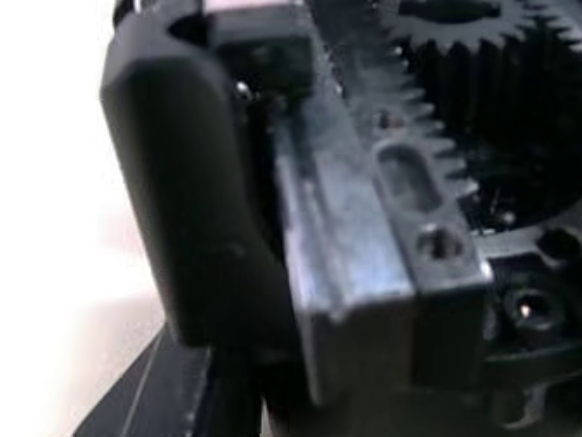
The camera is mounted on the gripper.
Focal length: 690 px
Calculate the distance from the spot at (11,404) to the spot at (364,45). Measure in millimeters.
Close to 77 mm.
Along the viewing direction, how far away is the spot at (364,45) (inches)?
2.4 in.
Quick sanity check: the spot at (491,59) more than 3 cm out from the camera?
yes
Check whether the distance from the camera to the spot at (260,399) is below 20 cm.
yes
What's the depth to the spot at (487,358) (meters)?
About 0.052 m.
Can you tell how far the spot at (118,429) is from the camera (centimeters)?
The camera is 6.4 cm from the spot at (118,429).
